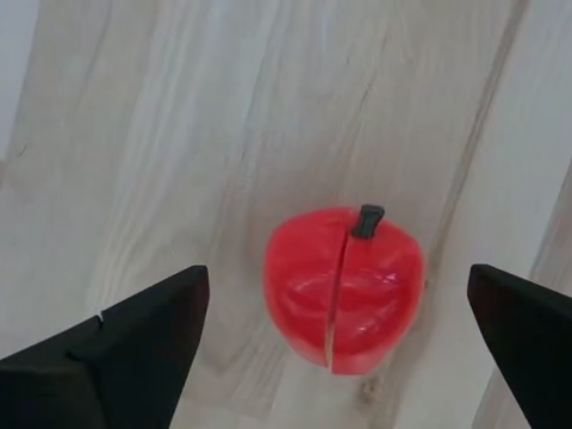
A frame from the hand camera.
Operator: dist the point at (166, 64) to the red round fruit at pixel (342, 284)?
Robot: roughly 11.4 centimetres
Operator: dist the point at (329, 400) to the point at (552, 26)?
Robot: roughly 18.5 centimetres
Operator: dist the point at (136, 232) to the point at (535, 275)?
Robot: roughly 17.4 centimetres
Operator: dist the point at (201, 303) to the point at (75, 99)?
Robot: roughly 11.1 centimetres
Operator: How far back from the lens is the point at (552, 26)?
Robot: roughly 15.1 centimetres
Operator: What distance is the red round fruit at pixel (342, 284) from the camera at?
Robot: roughly 11.7 centimetres
